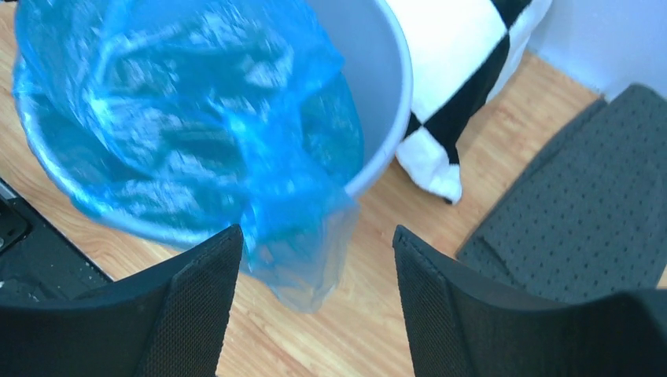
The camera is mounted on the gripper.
Query: Question for the scene: gripper goes 20 centimetres ahead in its facing direction — is the thin translucent light-blue plastic bag at (237, 63) still beyond it?
a. Yes
b. No
Result: b
Query: What is the lateral distance, with direction, from the gripper tips to the thin translucent light-blue plastic bag at (237, 63)?
a. right 5.4 centimetres
b. left 5.4 centimetres
Result: b
